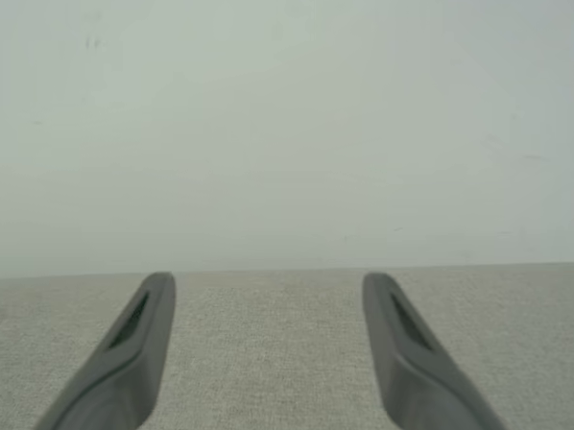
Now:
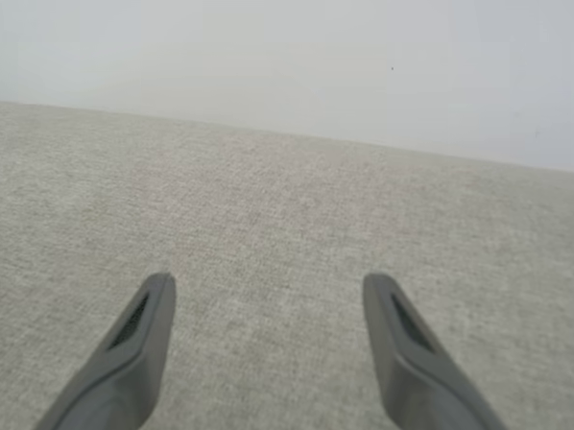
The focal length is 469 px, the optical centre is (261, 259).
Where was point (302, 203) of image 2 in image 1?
[200, 318]
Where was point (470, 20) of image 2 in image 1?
[288, 185]
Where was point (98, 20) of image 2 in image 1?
[52, 210]
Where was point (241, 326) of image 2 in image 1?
[178, 375]
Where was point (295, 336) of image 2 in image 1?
[200, 373]
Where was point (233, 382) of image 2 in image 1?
[178, 393]
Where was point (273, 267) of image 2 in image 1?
[188, 349]
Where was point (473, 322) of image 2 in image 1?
[268, 354]
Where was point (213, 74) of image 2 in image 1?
[138, 234]
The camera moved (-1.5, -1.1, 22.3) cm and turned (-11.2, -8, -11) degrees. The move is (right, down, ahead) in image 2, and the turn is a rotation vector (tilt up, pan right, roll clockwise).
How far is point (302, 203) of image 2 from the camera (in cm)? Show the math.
In image 1: (200, 318)
Lens distortion: small
Without the rotation = (200, 318) rotated by (11.2, 8, 11) degrees = (264, 220)
Parallax in x = 264 - 302 = -38 px
Pixels from centre = 264 - 261 = 3 px
Depth = (focal length * move right - pixels from centre * move ahead) / parallax = (469 * (-1.5) - 3 * 22.3) / (-38) = (-703.5 - 66.9) / (-38) = -770.4 / (-38) = 20.3 cm
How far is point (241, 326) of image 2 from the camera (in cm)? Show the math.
In image 1: (178, 375)
Lens distortion: small
Without the rotation = (178, 375) rotated by (11.2, 8, 11) degrees = (234, 269)
Parallax in y = 269 - 326 = -57 px
Pixels from centre = 269 - 259 = 10 px
Depth = (focal length * move down - pixels from centre * move ahead) / parallax = (469 * (-1.1) - 10 * 22.3) / (-57) = (-515.9 - 223) / (-57) = -738.9 / (-57) = 13.0 cm
